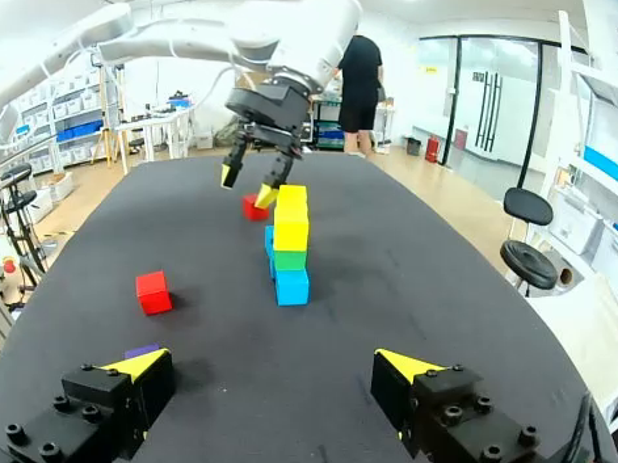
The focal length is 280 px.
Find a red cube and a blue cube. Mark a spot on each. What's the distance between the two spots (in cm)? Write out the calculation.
Red cube: at (152, 293), depth ≈ 24.6 cm
Blue cube: at (293, 282), depth ≈ 27.0 cm
Difference in the image plane ≈ 13.6 cm
Depth difference = 27.0 − 24.6 = 2.4 cm
Distance = √(difference in the image plane² + depth difference²) = √(13.6² + 2.4²) = 13.8 cm
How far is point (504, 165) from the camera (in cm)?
277.4
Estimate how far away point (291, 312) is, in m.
0.27
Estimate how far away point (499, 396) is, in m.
0.18
